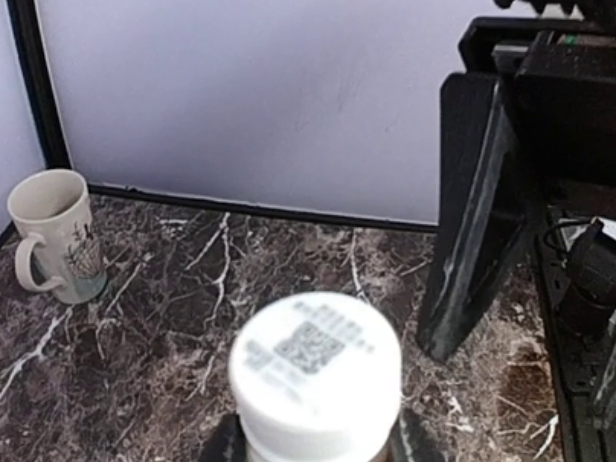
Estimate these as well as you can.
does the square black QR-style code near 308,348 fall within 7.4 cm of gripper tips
yes
